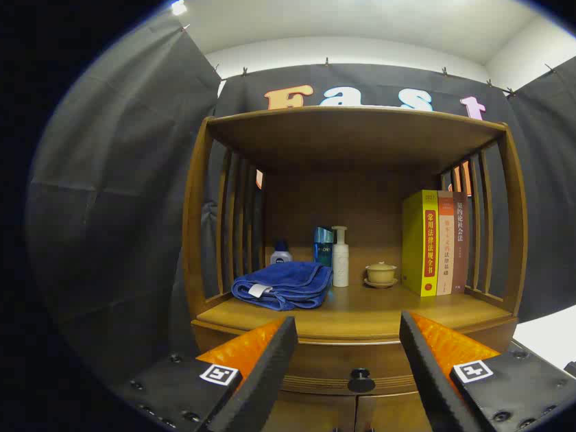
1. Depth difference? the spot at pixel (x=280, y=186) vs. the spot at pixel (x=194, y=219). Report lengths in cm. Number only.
36.7
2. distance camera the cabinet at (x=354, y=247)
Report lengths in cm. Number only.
63.8
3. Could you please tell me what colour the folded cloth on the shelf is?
The folded cloth is blue.
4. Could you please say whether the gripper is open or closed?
It is open.
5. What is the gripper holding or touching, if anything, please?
Nothing, as far as can be seen.
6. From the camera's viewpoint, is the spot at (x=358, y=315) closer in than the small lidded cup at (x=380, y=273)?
Yes.
